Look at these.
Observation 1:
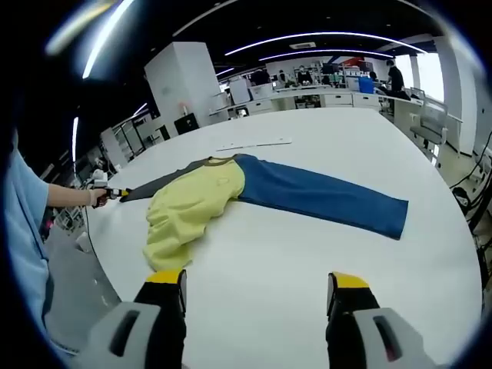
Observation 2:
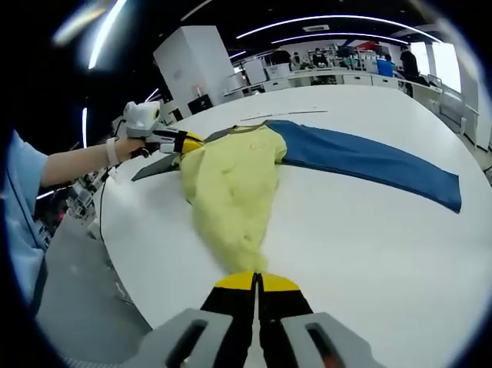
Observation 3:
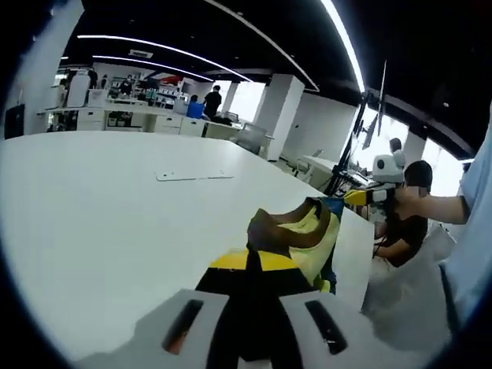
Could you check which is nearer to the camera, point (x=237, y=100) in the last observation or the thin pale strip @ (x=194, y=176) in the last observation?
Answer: The thin pale strip @ (x=194, y=176) in the last observation.
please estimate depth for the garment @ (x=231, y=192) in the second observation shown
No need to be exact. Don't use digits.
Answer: Eight inches.
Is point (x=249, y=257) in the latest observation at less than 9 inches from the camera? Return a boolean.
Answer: True
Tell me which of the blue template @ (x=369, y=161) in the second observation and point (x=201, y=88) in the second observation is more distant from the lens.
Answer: Point (x=201, y=88) in the second observation.
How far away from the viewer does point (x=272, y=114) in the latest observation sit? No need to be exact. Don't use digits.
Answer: One hundred sixty-six inches.
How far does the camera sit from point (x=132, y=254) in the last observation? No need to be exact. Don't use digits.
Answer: Eight inches.
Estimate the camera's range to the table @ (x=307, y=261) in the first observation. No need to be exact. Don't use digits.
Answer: Seven inches.
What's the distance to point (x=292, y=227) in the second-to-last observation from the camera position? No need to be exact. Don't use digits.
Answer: Six inches.
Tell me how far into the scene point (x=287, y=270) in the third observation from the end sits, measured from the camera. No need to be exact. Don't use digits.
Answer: Seven inches.
